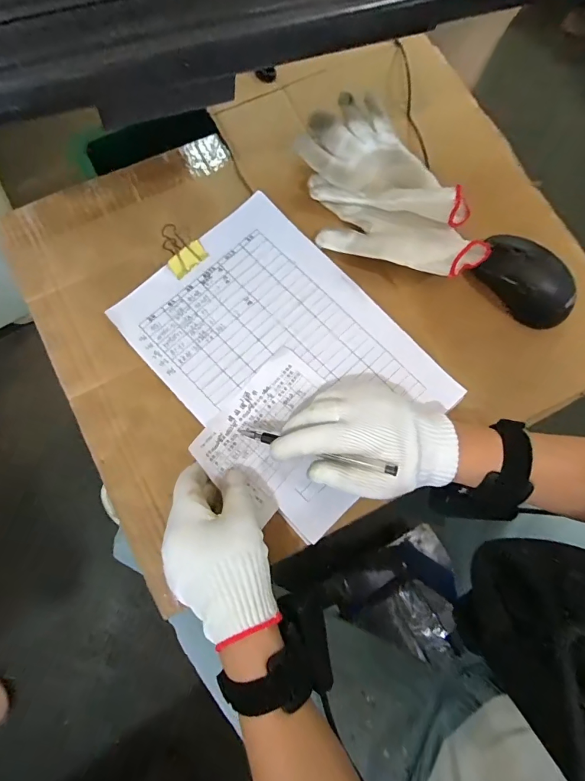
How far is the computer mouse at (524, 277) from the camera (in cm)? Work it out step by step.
Edge pixels: (488, 238), (565, 319)
Real size ≈ 11.6 cm
Apparent size = √((565 - 488)² + (319 - 238)²) = 112 px
Focal length ≈ 400 px
Depth = focal length × real size / apparent size = 400 × 11.6 / 112 = 41.4 cm
